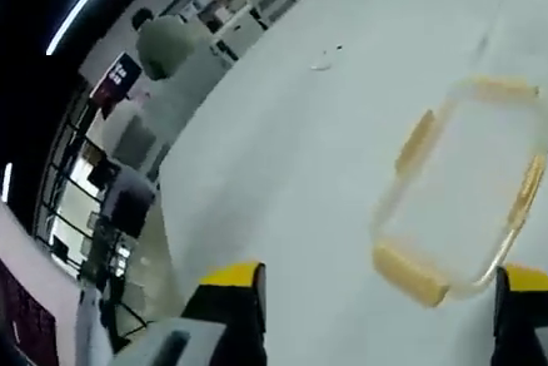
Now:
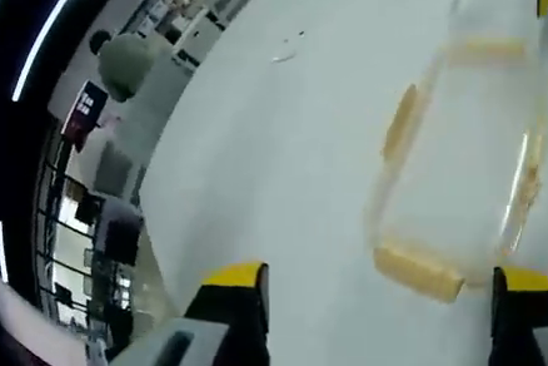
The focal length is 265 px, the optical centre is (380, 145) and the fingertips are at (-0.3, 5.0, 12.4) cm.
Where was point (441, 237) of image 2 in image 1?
[435, 247]
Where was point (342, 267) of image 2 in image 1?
[343, 266]
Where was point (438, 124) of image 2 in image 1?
[449, 149]
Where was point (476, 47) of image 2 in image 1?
[493, 85]
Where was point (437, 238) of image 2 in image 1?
[431, 248]
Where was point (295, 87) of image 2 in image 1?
[327, 96]
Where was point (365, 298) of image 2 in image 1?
[364, 299]
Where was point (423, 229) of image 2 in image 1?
[420, 239]
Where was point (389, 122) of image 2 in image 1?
[407, 137]
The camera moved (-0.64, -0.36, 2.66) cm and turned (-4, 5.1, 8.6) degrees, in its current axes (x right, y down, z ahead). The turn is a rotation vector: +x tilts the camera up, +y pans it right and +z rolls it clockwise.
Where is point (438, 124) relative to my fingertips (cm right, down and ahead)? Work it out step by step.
Match in image 1: (449, 149)
Lens distortion: too large to triangulate
Depth by eye ≈ 20.7 cm
Right of the camera = (x − centre x) × depth / focal length = (438 − 380) × 20.7 / 265 = 4.5 cm
Down from the camera = (y − centre y) × depth / focal length = (124 − 145) × 20.7 / 265 = -1.6 cm
From the fingertips = (right, down, depth) − fingertips = (4.5, -1.6, 20.7) − (-0.3, 5.0, 12.4) = (4.8, -6.6, 8.3) cm
Between the fingers? no
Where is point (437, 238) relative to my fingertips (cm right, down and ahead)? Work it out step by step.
Match in image 1: (431, 248)
Lens distortion: too large to triangulate
Depth by eye ≈ 16.9 cm
Right of the camera ≈ 3.8 cm
Down from the camera ≈ 6.3 cm
From the fingertips = (right, down, depth) − fingertips = (3.8, 6.3, 16.9) − (-0.3, 5.0, 12.4) = (4.1, 1.3, 4.5) cm
Between the fingers? no
